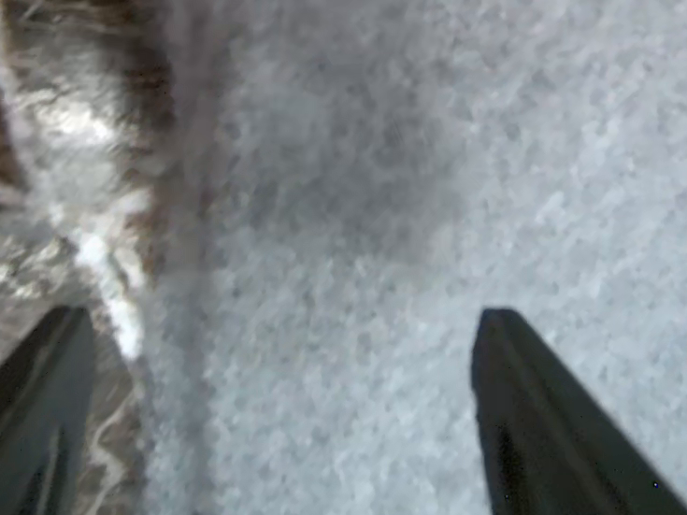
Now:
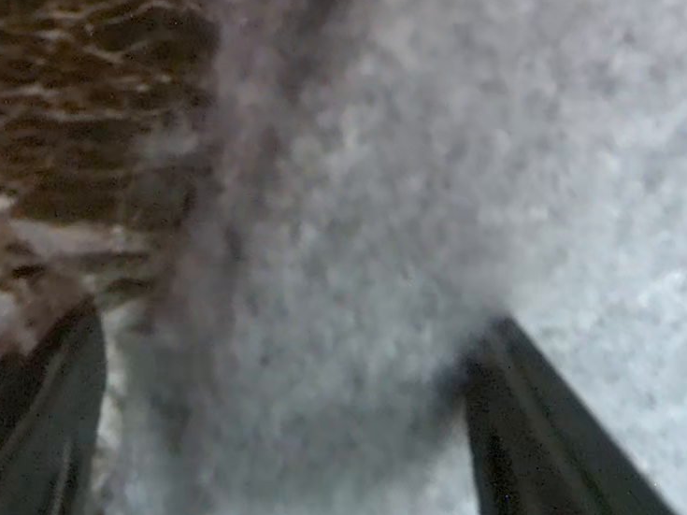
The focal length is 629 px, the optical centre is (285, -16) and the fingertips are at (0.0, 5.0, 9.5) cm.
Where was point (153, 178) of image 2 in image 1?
[159, 85]
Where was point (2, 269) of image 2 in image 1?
[43, 150]
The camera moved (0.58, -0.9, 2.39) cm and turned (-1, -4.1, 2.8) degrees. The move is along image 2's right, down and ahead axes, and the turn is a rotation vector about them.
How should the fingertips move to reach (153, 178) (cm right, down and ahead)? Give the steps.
Match in image 1: (159, 85)
Lens distortion: small
Corrected for the turn = (159, 85) rotated by (1, 4.1, -2.8) degrees = (210, 78)
Disparity in y = 78 − 178 = -100 px
Pixels from centre = 78 − (-16) = 94 px
Depth = (focal length × move down − pixels from centre × move ahead) ÷ disparity = (629 × (-0.9) − 94 × 2.39) ÷ (-100) = (-566.1 − 224.66) ÷ (-100) = -790.76 ÷ (-100) = 7.9 cm
Right of the camera = (x − centre x) × depth ÷ focal length = (153 − 285) × 7.9 ÷ 629 = -1.7 cm
Down from the camera = (y − centre y) × depth ÷ focal length = (178 − (-16)) × 7.9 ÷ 629 = 2.4 cm
From the fingertips = (right, down, depth) − fingertips = (-1.7, 2.4, 7.9) − (0.0, 5.0, 9.5) = (-1.7, -2.6, -1.6) cm
Between the fingers? no
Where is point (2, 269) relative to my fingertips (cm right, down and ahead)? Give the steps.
Match in image 1: (43, 150)
Lens distortion: small
Corrected for the turn = (43, 150) rotated by (1, 4.1, -2.8) degrees = (102, 145)
Disparity in y = 145 − 269 = -124 px
Pixels from centre = 145 − (-16) = 161 px
Depth = (focal length × move down − pixels from centre × move ahead) ÷ disparity = (629 × (-0.9) − 161 × 2.39) ÷ (-124) = (-566.1 − 384.79) ÷ (-124) = -950.89 ÷ (-124) = 7.7 cm
Right of the camera ≈ -3.5 cm
Down from the camera ≈ 3.3 cm
From the fingertips = (right, down, depth) − fingertips = (-3.5, 3.3, 7.7) − (0.0, 5.0, 9.5) = (-3.5, -1.7, -1.8) cm
Between the fingers? no
